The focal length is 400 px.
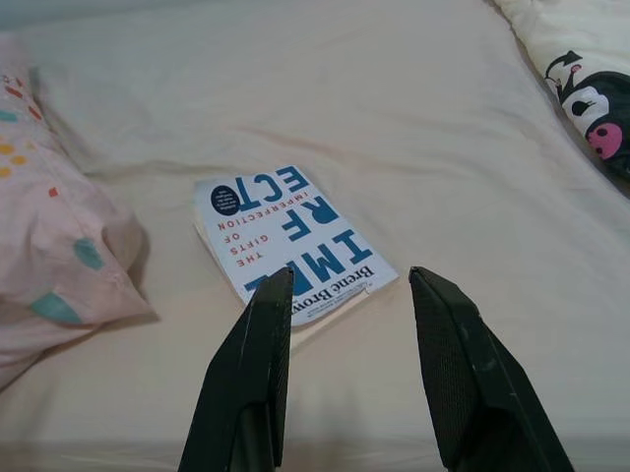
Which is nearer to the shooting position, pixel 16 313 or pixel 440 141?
pixel 16 313

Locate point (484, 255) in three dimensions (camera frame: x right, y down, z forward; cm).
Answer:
(17.0, 2.2, 40.2)

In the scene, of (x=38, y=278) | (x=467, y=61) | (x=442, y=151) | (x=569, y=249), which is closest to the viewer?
(x=38, y=278)

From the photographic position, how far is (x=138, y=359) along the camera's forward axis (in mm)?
384

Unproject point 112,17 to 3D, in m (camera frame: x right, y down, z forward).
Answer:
(-0.450, -0.481, 0.889)

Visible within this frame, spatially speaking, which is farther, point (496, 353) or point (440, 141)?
point (440, 141)

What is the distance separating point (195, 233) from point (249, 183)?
8.6 cm

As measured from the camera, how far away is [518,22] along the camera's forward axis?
60.6 centimetres

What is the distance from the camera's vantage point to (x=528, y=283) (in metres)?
0.377

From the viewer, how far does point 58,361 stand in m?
0.393

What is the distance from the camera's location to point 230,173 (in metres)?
0.519

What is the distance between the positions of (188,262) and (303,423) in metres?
0.210

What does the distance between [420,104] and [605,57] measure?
0.215 meters

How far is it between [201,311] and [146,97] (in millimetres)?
431

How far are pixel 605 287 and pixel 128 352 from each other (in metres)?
0.451

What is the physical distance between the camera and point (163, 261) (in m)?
0.447

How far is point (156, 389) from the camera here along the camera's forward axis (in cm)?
36.6

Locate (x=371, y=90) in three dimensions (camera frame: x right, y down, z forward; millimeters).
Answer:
(84, -211, 594)

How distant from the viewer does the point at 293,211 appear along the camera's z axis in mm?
446

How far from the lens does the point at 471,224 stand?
16.76 inches

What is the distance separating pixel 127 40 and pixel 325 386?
0.806 m

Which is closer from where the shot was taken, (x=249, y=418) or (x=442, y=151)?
(x=249, y=418)

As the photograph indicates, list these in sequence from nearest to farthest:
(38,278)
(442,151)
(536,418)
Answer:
(536,418) → (38,278) → (442,151)
